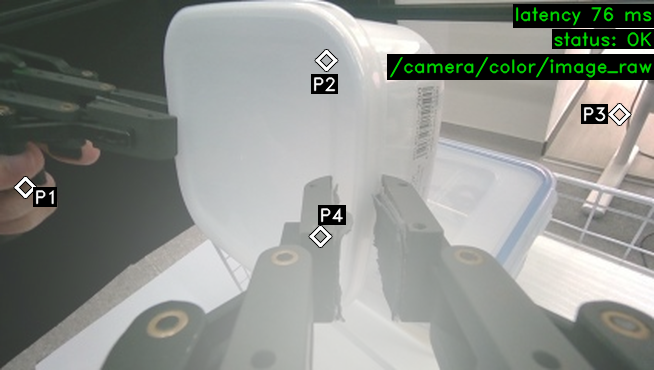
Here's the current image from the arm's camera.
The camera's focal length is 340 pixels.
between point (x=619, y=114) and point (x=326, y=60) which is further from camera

Point (x=619, y=114) is farther.

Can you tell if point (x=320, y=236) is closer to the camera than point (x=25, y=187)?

Yes

